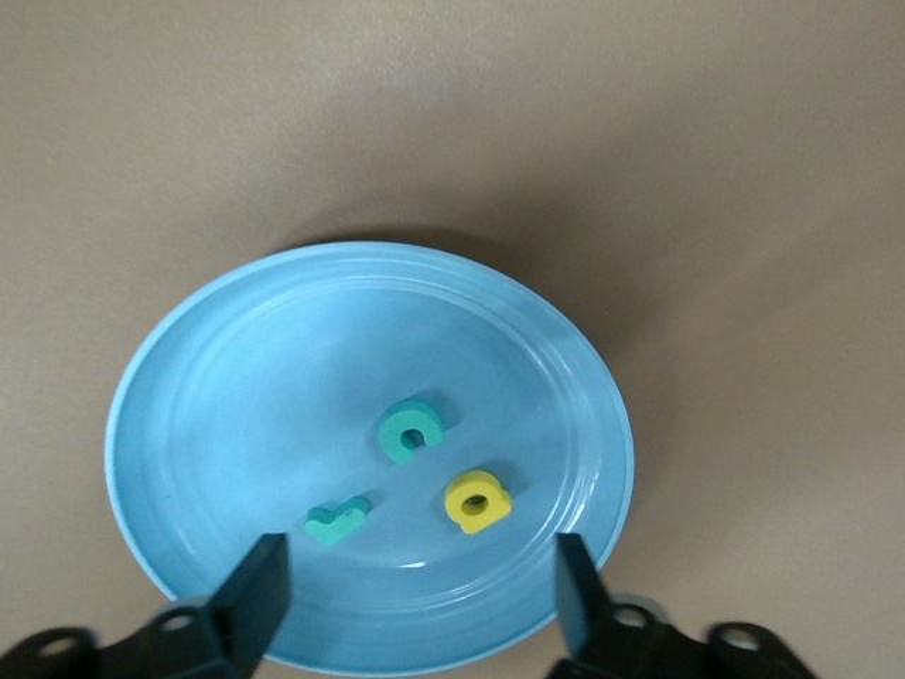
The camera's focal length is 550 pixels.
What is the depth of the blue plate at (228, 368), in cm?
20.1
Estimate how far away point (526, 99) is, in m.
0.183
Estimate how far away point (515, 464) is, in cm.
23.1
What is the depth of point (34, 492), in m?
0.228
